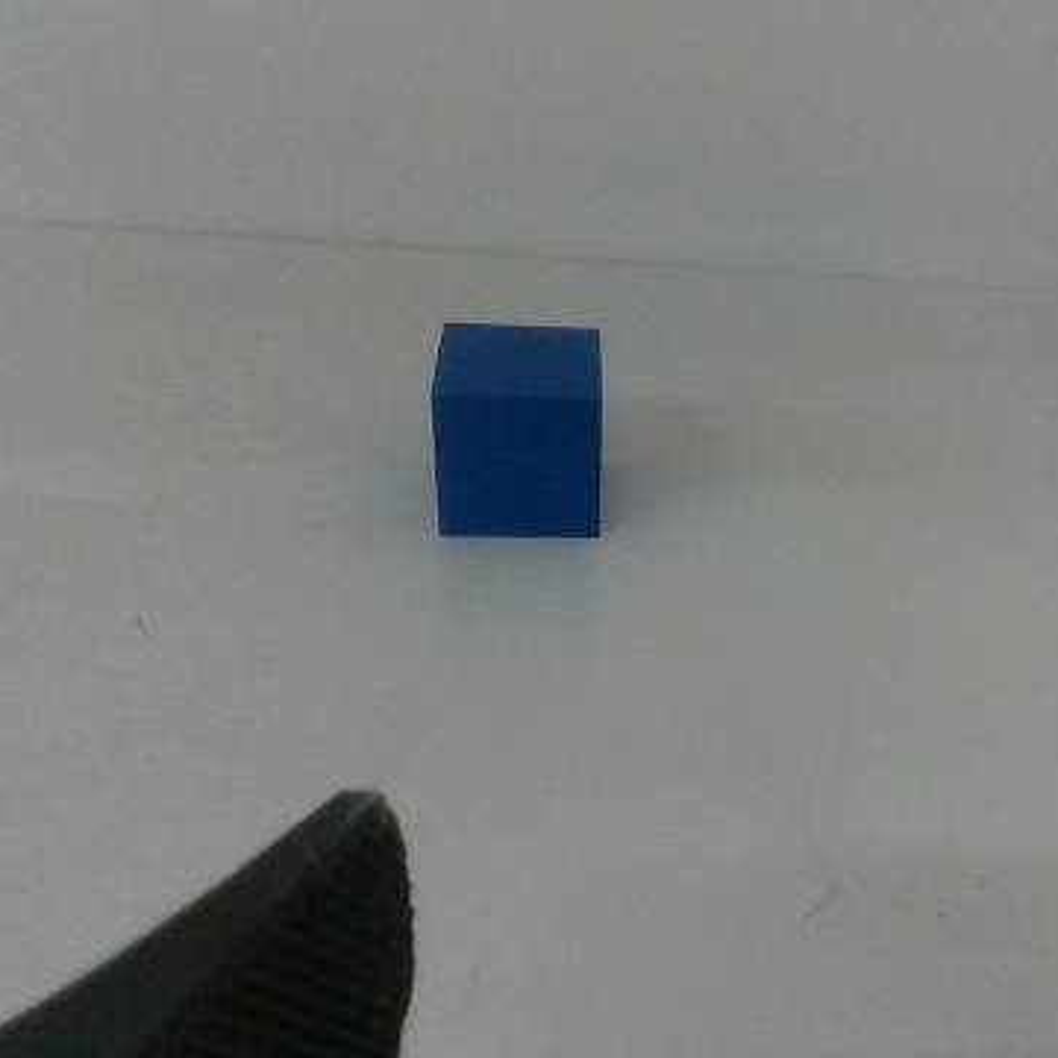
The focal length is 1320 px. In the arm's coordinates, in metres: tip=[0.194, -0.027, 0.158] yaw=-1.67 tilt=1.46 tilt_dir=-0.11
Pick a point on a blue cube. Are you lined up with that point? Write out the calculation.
Blue cube: pixel (518, 392)
Going straight down, the gripper lands: below the picture
Offset right in the picture ≈ -0.072 m
Offset up in the picture ≈ 0.291 m
Picture right, in the arm's axes = (cos(yaw), sin(yaw)) = (cos(-1.67), sin(-1.67)) = (-0.099, -0.995)
Picture up, in the arm's axes = (-sin(yaw), cos(yaw)) = (0.995, -0.099)
Move = offset right · picture right + offset up · picture up = -0.072 · (-0.099, -0.995) + 0.291 · (0.995, -0.099) = (0.297, 0.043) m
Goal = tip + move = (0.194, -0.027) + (0.297, 0.043) = (0.491, 0.016) m
Length of the move = √(0.297² + 0.043²) = 0.300 m
Lined up (within 0.02 m)? 0.300 ≥ 0.02, so no
